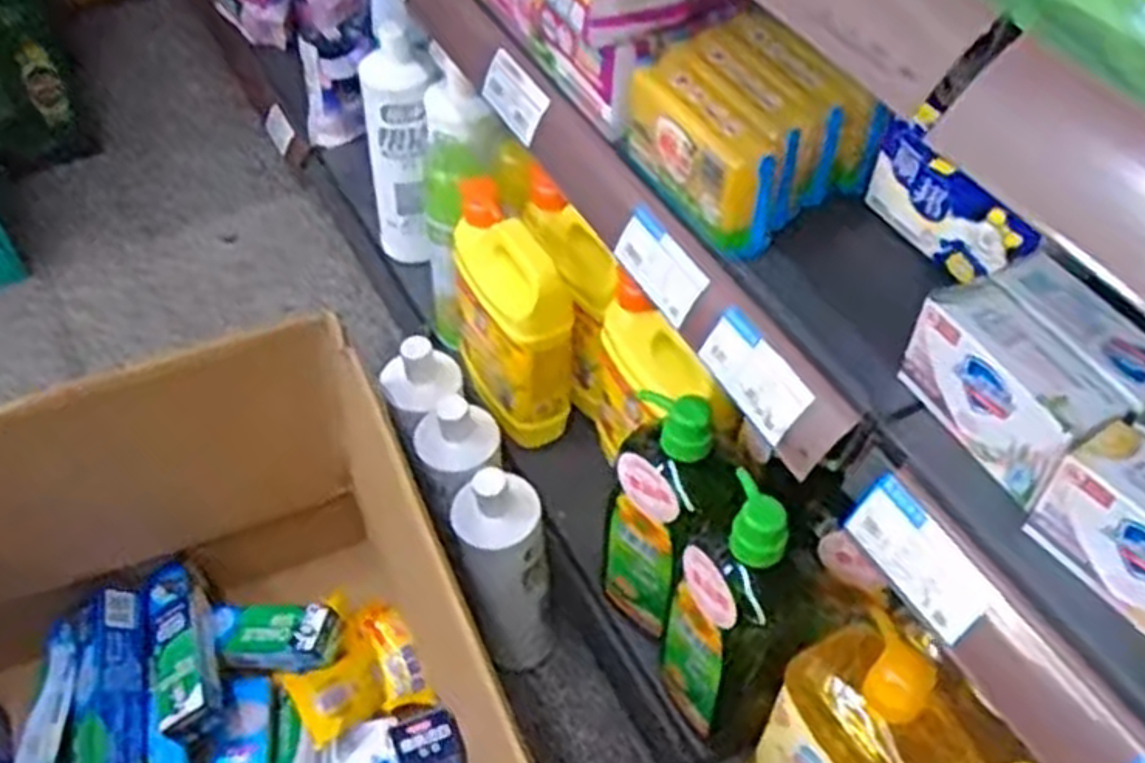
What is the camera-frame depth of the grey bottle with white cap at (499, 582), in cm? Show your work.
Opposite edges: (486, 467), (527, 670)
Physical size across the view ≈ 18.5 cm
Size in pixels = sqrt((527 - 486)^2 + (670 - 467)^2) = 207 px
Focal length ≈ 1060 px
Depth = focal length * physical size / size in pixels = 1060 * 18.5 / 207 = 94.7 cm
